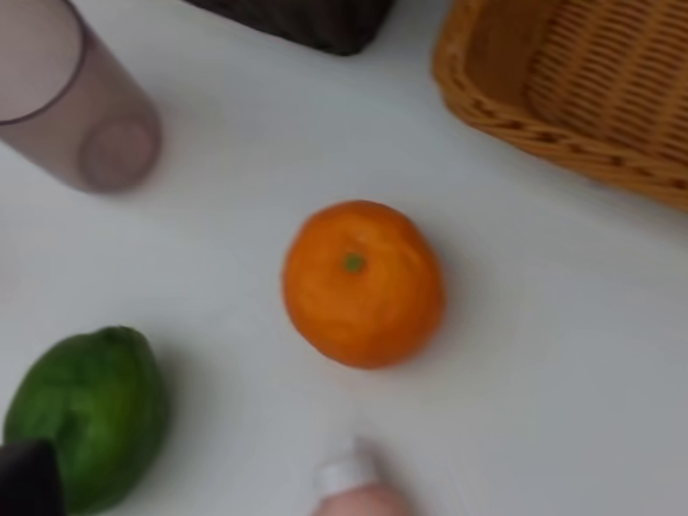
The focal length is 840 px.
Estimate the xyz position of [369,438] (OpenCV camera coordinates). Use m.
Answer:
(0.012, 0.083, 0.391)

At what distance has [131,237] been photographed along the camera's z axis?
1.456 feet

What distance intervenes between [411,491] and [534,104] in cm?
19.8

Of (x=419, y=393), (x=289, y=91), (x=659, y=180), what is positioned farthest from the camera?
(x=289, y=91)

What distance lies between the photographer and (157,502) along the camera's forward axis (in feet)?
1.303

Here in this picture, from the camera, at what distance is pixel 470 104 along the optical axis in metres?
0.362

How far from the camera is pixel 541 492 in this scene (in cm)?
37.3

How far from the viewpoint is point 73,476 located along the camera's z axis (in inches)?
13.56

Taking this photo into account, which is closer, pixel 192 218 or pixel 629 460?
pixel 629 460

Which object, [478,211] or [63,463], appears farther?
[478,211]

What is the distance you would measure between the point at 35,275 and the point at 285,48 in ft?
0.590

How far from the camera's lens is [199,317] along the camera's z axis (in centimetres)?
42.3

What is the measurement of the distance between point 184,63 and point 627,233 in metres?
0.254

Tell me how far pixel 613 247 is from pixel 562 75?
9.2 cm

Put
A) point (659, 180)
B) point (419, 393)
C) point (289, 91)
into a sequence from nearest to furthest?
point (659, 180) < point (419, 393) < point (289, 91)

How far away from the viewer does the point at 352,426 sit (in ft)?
1.294

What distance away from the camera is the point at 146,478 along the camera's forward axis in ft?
1.317

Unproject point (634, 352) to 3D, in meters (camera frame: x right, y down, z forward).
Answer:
(0.132, 0.043, 0.386)

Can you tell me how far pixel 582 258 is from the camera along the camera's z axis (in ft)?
1.323

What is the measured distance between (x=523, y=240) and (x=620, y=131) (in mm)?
71

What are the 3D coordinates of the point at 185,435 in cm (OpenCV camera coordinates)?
(-7.5, 8.5, 40.5)

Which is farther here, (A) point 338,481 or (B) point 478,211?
(B) point 478,211

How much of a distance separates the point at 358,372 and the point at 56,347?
13.6cm
